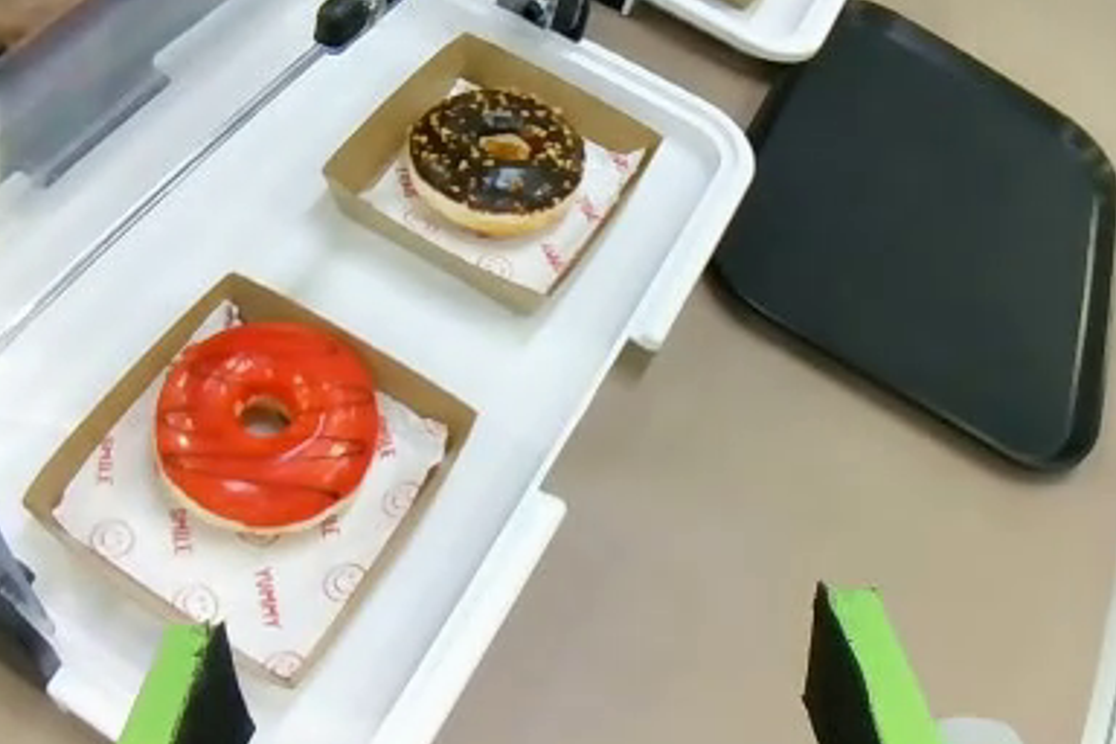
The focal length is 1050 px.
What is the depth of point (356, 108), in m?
0.572
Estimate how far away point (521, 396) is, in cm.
48.3
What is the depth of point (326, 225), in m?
0.522
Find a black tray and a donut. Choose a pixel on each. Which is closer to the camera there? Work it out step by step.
Black tray: at (925, 225), depth ≈ 61.8 cm
Donut: at (268, 414), depth ≈ 43.8 cm
Comparison: 43.8 < 61.8
Answer: donut
